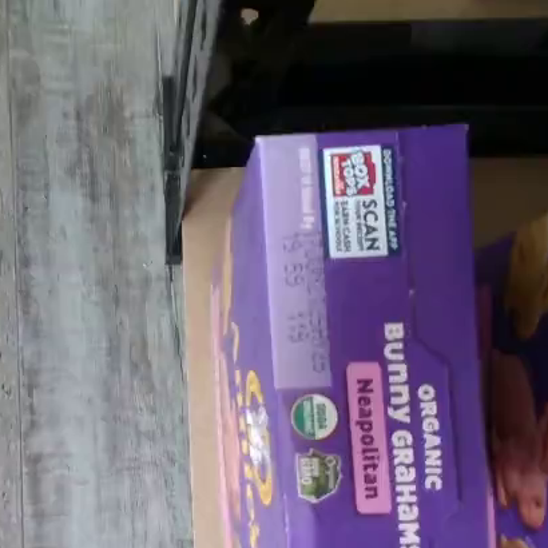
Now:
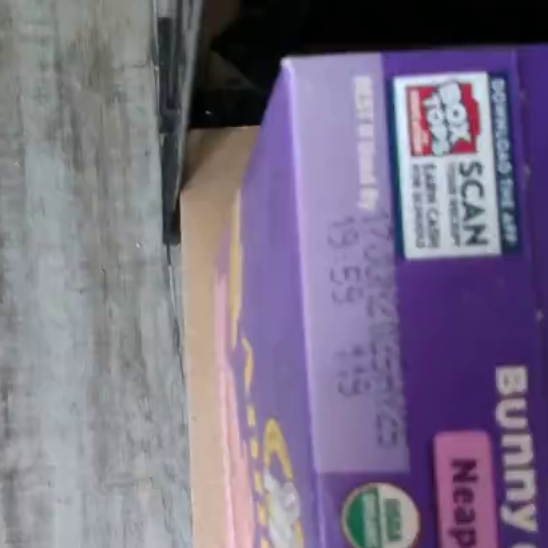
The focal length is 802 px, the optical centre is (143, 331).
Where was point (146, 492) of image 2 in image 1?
[151, 474]
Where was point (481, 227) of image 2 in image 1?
[376, 239]
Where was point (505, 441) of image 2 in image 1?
[390, 368]
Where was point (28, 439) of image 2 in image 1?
[50, 429]
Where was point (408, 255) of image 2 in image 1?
[332, 256]
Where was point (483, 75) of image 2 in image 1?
[377, 147]
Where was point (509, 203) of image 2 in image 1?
[393, 224]
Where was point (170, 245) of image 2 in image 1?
[172, 265]
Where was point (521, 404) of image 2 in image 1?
[400, 345]
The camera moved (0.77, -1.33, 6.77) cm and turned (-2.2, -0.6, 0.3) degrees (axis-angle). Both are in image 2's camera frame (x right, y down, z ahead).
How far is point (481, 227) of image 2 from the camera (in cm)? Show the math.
Match in image 1: (376, 239)
Lens distortion: small
With the camera's turn undone = (376, 239) rotated by (2.2, 0.6, -0.3) degrees = (386, 206)
Disparity in x = 386 - 481 = -95 px
Pixels from centre = 386 - 143 = 243 px
Depth = (focal length * move right - pixels from centre * move ahead) / disparity = (802 * 0.77 - 243 * 6.77) / (-95) = (617.54 - 1645.11) / (-95) = -1027.57 / (-95) = 10.8 cm
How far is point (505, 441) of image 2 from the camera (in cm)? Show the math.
Match in image 1: (390, 368)
Lens distortion: small
With the camera's turn undone = (390, 368) rotated by (2.2, 0.6, -0.3) degrees = (399, 336)
Disparity in x = 399 - 505 = -106 px
Pixels from centre = 399 - 143 = 256 px
Depth = (focal length * move right - pixels from centre * move ahead) / disparity = (802 * 0.77 - 256 * 6.77) / (-106) = (617.54 - 1733.12) / (-106) = -1115.58 / (-106) = 10.5 cm
